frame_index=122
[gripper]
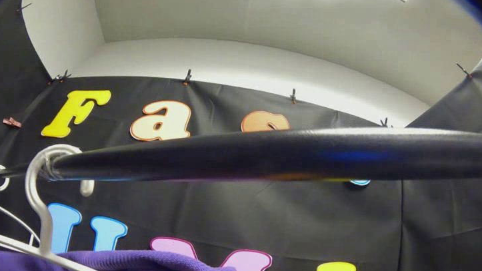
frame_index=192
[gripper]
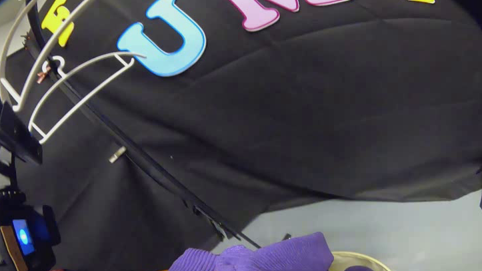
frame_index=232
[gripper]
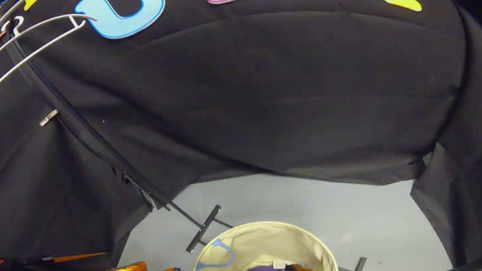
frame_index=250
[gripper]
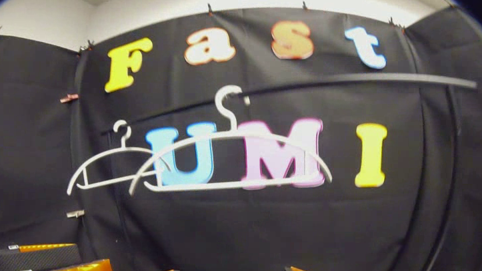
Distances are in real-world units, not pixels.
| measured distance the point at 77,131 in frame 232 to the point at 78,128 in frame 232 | 0.026 m |
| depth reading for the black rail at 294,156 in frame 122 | 0.062 m |
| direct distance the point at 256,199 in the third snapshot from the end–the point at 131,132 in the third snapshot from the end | 0.743 m |
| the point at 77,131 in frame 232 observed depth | 0.836 m |
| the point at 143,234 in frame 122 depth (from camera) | 0.506 m |
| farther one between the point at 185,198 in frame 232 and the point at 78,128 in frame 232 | the point at 185,198 in frame 232 |
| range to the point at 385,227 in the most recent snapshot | 0.822 m |
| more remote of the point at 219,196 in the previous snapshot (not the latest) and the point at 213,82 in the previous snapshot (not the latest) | the point at 219,196 in the previous snapshot (not the latest) |
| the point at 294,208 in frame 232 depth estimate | 0.731 m |
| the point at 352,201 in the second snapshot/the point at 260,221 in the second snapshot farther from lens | the point at 260,221 in the second snapshot |
